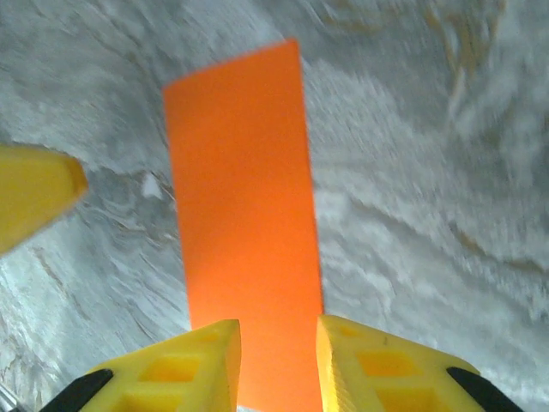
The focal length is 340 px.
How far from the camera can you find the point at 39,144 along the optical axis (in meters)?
0.331

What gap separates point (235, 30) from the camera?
0.178m

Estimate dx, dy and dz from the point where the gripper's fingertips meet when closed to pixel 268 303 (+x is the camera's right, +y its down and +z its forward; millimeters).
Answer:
(-5, 18, 92)

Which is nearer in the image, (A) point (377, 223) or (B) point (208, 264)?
(A) point (377, 223)

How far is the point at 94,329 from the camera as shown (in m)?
0.305

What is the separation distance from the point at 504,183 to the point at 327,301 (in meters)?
0.091

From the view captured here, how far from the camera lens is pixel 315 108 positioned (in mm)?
157

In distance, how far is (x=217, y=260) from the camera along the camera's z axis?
0.204 m

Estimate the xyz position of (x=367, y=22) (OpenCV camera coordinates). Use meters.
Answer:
(0.038, -0.077, 0.139)

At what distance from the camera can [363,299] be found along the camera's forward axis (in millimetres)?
153

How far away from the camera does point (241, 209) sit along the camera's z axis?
189 mm

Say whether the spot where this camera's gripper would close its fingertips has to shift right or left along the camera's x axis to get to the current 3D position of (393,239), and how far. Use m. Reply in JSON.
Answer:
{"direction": "right", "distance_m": 0.049}

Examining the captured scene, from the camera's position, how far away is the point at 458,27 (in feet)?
0.398

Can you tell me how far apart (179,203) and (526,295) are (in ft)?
0.608

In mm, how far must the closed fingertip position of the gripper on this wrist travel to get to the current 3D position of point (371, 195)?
78

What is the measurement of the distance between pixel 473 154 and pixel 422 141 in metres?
0.019

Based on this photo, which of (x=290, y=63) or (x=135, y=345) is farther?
(x=135, y=345)

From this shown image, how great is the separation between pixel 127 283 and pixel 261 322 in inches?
5.23

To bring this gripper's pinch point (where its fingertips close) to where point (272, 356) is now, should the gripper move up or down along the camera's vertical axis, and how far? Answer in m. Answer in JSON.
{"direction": "down", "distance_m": 0.049}

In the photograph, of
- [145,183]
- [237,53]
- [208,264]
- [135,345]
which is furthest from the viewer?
[135,345]

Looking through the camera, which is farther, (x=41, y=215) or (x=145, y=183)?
(x=145, y=183)

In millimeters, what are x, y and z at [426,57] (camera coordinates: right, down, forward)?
(58, -57, 128)

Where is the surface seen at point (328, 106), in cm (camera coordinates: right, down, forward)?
(2.4, -4.6, 15.3)

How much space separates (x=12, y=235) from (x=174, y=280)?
12.2 cm

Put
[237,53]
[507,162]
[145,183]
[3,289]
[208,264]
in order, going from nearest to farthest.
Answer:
[507,162]
[237,53]
[208,264]
[145,183]
[3,289]

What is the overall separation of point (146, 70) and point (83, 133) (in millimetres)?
97

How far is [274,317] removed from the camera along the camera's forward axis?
0.603ft
